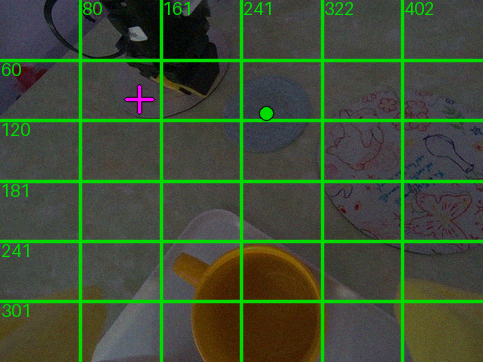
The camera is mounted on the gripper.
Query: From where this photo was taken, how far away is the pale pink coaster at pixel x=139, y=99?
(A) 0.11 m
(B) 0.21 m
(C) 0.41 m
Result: (C) 0.41 m
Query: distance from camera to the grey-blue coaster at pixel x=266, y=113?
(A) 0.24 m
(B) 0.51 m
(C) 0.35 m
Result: (C) 0.35 m
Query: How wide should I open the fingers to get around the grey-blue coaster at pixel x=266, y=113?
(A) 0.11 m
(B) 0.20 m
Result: (A) 0.11 m
